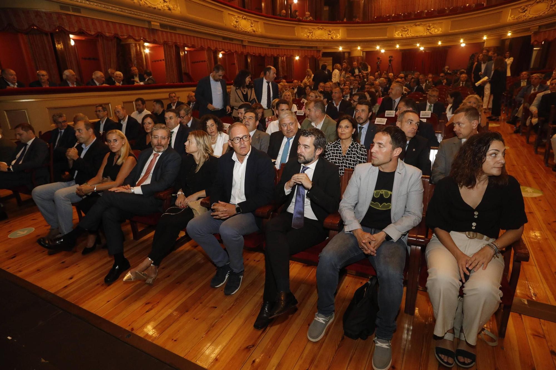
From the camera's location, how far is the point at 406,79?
38.8 ft

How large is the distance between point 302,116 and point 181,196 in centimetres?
354

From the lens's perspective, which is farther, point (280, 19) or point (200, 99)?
point (280, 19)

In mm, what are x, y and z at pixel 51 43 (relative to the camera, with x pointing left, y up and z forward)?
(5500, 3429, 7379)

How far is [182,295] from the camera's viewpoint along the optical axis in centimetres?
240

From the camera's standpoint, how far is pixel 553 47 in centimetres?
1136

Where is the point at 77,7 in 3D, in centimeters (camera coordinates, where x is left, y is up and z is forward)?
(443, 395, 675)

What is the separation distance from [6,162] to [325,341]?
184 inches

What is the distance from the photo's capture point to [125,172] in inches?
121

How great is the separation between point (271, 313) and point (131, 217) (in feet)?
5.77

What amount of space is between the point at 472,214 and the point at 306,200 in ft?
3.46

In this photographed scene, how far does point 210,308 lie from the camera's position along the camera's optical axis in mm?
2242

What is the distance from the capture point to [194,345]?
191 cm

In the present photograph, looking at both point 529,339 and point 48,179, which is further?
point 48,179

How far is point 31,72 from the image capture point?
27.2 ft

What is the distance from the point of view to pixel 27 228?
3.68m

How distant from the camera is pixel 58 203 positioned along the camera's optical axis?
3.08 meters

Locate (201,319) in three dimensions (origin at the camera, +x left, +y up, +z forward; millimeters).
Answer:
(538, -944, 2133)

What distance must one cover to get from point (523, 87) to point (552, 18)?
6.70 m

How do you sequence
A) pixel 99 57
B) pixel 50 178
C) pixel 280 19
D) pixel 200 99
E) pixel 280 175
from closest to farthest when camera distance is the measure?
pixel 280 175, pixel 50 178, pixel 200 99, pixel 99 57, pixel 280 19

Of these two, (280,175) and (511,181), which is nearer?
(511,181)

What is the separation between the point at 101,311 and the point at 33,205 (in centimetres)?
311

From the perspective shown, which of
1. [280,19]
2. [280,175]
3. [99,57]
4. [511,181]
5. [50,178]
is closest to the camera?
[511,181]
